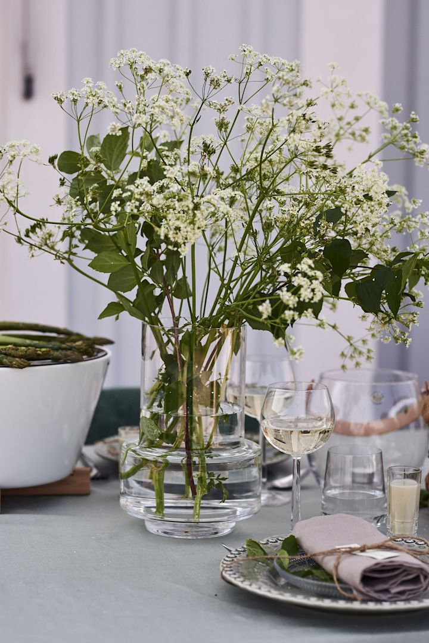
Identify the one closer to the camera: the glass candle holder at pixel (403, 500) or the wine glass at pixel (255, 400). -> the glass candle holder
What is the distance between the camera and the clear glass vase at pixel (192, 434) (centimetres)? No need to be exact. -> 143 centimetres
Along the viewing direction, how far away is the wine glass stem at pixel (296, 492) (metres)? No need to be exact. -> 1.41 metres
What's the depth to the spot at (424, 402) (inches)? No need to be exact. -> 63 inches
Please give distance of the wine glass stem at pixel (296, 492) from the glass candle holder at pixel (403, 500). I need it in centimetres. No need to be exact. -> 13 centimetres
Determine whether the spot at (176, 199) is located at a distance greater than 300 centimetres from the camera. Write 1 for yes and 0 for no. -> 0
